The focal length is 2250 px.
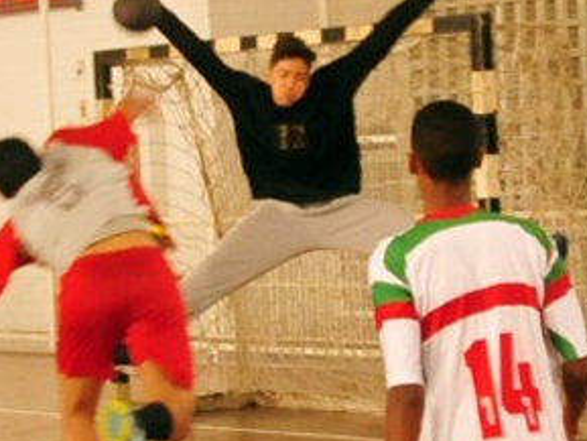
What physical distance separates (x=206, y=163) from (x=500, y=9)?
2646mm

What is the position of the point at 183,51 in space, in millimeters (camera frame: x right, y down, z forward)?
(-467, -718, 9577)

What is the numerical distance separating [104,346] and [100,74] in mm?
5461

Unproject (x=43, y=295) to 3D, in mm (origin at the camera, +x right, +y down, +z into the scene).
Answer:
(-2070, 623, 18602)

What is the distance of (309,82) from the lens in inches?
384

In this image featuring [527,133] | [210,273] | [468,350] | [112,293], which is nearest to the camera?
[468,350]

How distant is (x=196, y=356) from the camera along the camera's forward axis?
14976 millimetres

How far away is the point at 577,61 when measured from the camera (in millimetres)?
14622

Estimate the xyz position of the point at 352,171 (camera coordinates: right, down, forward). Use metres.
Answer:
(0.26, -0.22, 9.92)

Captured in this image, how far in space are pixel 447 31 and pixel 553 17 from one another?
351 centimetres

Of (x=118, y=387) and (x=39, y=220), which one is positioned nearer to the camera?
(x=39, y=220)

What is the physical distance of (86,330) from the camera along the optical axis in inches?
316

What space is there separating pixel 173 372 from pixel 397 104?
5.64 meters

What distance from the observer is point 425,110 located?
194 inches

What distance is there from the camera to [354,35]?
1176 cm

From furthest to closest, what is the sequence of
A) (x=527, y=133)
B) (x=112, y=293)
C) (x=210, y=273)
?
(x=527, y=133) > (x=210, y=273) > (x=112, y=293)

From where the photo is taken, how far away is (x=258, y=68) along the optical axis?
14.2 metres

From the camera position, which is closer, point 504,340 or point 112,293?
point 504,340

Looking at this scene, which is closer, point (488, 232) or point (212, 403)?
point (488, 232)

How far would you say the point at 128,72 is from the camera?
44.7ft

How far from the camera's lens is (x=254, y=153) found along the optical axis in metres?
9.94

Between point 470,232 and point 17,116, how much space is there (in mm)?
14404

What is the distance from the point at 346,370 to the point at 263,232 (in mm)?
3930
